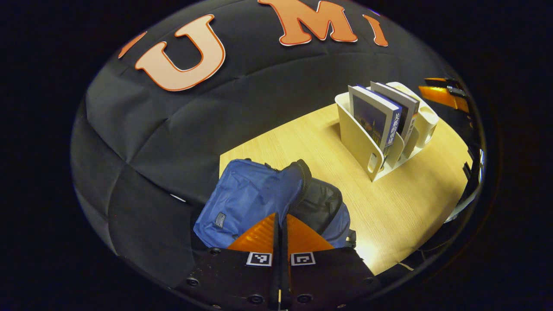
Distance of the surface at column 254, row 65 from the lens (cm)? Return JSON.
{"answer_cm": 38.5}
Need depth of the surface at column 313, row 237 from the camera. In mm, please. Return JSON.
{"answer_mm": 89}
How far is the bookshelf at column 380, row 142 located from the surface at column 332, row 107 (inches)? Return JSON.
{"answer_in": 17.2}
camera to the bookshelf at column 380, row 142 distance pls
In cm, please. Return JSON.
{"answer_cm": 30.2}
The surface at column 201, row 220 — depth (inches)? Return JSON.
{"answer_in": 14.4}
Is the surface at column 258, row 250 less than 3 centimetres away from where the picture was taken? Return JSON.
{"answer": false}
